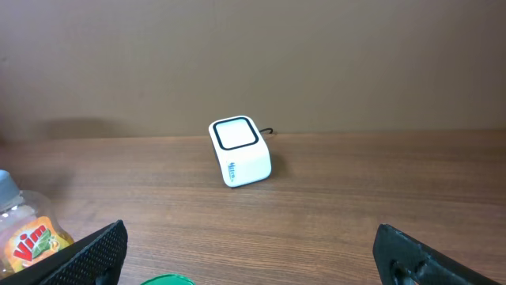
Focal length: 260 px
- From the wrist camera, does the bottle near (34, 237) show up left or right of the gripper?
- Left.
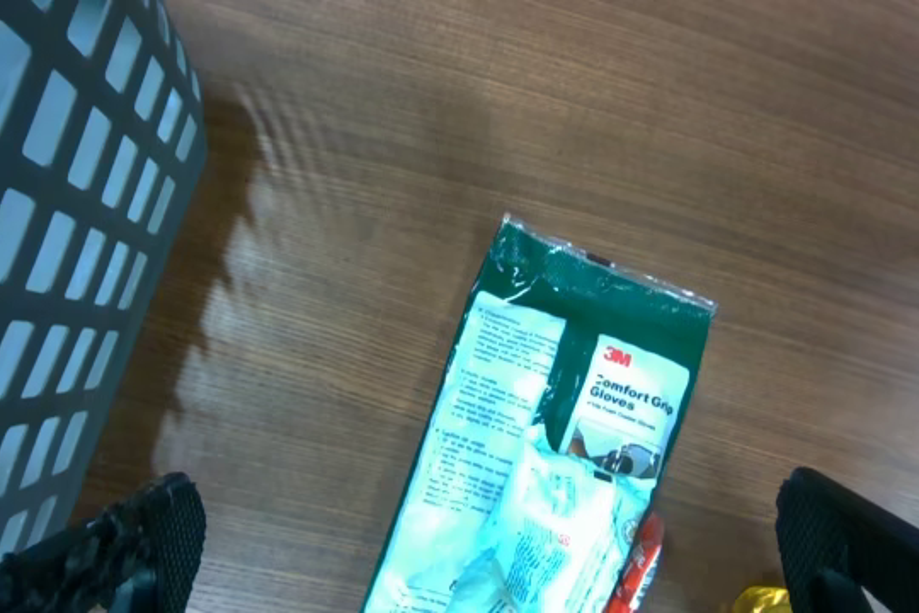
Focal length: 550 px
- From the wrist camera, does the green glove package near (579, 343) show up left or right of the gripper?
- Right.
